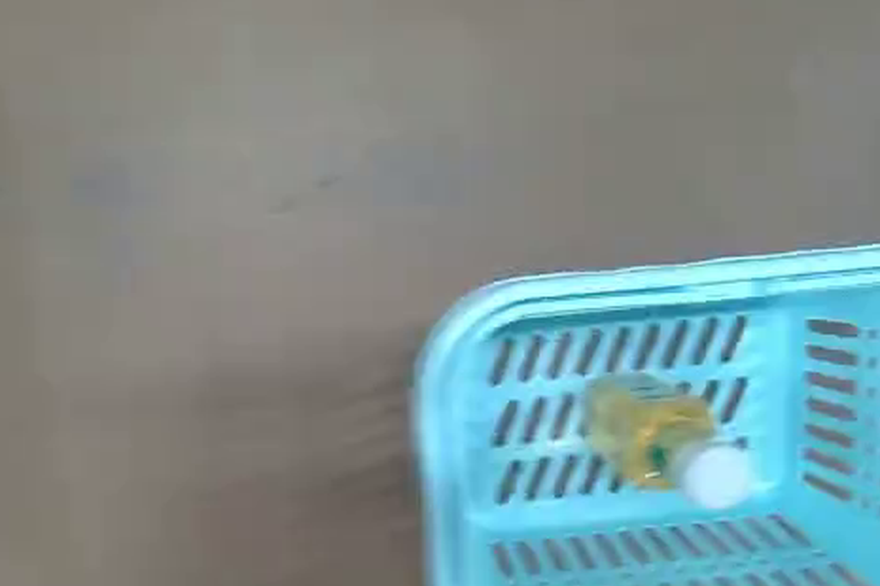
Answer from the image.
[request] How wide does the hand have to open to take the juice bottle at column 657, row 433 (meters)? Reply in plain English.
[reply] Width-wise, the juice bottle at column 657, row 433 comes in at 0.063 meters.
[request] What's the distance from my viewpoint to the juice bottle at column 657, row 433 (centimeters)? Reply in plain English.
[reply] Relative to the camera, the juice bottle at column 657, row 433 sits at a depth of 44.3 centimeters.
